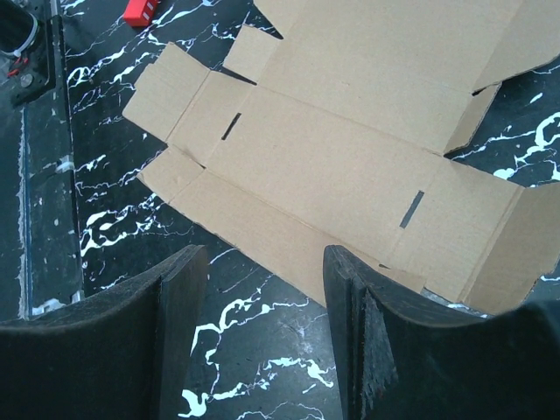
(1) what sideways move puts the gripper in line with the box at pixel column 300, row 162?
Solution: I need to move sideways to line up with the box at pixel column 300, row 162, and the move is 2.7 centimetres to the right.
(2) 9 centimetres forward along the gripper axis — would that still leave it short of the box at pixel column 300, row 162? Reply YES or NO.
Solution: YES
(3) Give the lateral move that would center the gripper on the red block at pixel column 143, row 17.
Solution: To line the gripper up with the red block at pixel column 143, row 17, it needs to move 14.4 centimetres to the left.
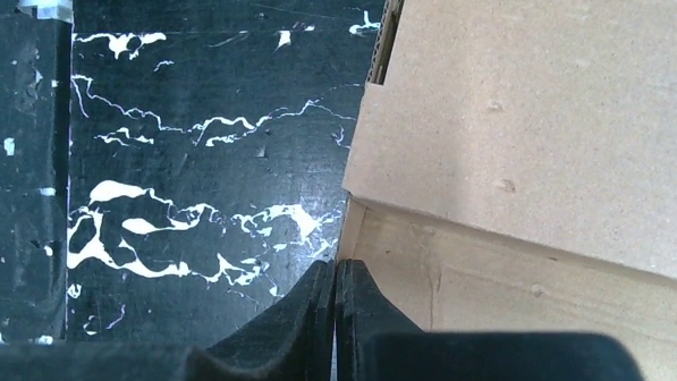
(4) what sideways move puts the gripper in line with the cardboard at pixel column 534, row 183?
Solution: I need to move sideways to line up with the cardboard at pixel column 534, row 183, and the move is 5.7 centimetres to the right.
